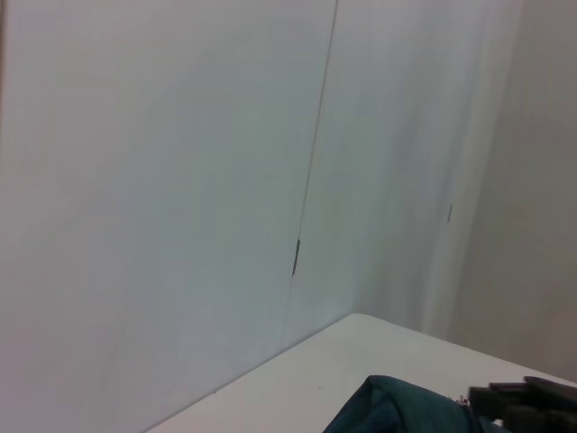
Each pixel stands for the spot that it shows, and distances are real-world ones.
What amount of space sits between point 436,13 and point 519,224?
86.3cm

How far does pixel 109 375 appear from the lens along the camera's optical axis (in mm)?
418

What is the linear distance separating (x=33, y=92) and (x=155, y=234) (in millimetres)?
147

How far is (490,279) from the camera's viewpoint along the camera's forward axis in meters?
1.592

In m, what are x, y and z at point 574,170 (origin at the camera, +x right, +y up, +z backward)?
(0.779, 0.131, -1.479)

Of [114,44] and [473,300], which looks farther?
[473,300]

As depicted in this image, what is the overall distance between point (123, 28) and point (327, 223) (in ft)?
1.319

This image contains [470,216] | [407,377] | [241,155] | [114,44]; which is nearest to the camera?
[114,44]

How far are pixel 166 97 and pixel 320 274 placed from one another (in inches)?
15.02

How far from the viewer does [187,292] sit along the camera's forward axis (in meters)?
0.479

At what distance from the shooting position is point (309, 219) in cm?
65.3

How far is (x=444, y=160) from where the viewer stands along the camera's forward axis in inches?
44.13

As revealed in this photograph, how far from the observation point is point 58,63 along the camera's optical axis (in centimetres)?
31.8

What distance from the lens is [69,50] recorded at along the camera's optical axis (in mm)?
323

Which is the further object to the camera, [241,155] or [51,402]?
[241,155]

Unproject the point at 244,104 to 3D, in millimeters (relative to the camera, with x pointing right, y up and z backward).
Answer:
(-33, 102, -485)

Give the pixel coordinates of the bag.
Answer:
[397, 410]

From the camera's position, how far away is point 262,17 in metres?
0.479
